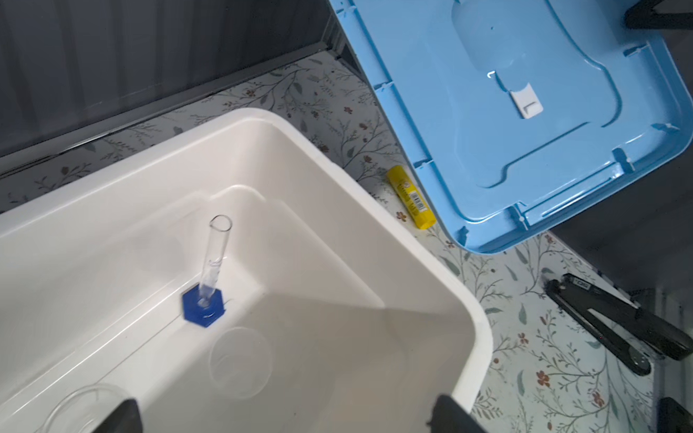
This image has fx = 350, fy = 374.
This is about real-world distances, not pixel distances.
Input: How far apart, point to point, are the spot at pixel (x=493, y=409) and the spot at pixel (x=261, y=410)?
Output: 262 mm or so.
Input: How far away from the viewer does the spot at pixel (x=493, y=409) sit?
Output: The spot at pixel (x=493, y=409) sits about 424 mm away.
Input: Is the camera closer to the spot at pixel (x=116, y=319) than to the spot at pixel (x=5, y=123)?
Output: yes
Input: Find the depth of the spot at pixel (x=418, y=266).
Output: 256 mm or so.
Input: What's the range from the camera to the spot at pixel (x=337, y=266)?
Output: Roughly 296 mm.
